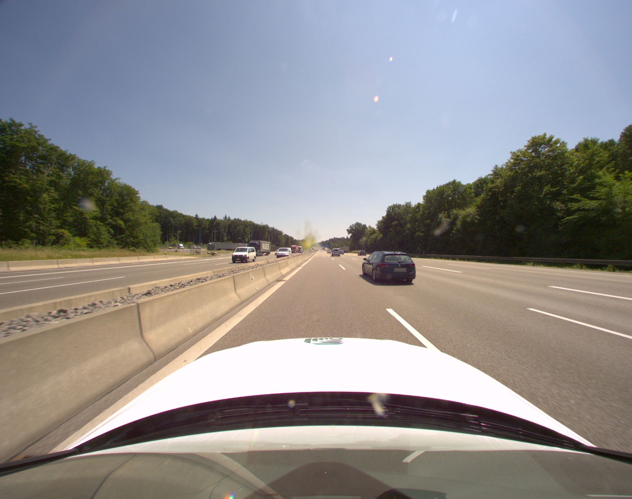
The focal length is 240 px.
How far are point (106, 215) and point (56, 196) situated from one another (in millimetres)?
16304

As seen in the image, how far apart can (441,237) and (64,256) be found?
55593 millimetres

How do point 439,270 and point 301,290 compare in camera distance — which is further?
point 439,270

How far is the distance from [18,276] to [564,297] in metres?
28.0

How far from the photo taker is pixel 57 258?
25.9 meters

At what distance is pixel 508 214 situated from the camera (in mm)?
29019

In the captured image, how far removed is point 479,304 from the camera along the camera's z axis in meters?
6.54

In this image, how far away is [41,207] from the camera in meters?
46.4

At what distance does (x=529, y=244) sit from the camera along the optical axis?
92.6ft

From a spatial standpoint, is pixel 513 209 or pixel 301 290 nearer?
pixel 301 290

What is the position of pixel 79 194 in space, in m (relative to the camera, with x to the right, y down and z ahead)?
(-56.10, -12.29, 55.09)

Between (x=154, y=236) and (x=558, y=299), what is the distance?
8154 centimetres

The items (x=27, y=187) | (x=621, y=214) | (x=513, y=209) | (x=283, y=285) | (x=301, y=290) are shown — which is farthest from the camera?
(x=27, y=187)

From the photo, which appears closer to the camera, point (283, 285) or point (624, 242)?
point (283, 285)

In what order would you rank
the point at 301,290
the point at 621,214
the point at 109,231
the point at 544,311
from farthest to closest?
the point at 109,231, the point at 621,214, the point at 301,290, the point at 544,311

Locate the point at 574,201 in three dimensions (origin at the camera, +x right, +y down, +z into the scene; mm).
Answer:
(24933, -4517, 23177)

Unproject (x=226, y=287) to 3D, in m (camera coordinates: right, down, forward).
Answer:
(-2.47, 1.02, 6.18)

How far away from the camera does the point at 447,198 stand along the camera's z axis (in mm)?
47816

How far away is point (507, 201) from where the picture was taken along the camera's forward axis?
31.4 m

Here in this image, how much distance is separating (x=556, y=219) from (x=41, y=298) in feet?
125

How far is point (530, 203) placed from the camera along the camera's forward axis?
26.1 metres

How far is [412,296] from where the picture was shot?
301 inches

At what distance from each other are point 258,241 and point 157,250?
32245 mm
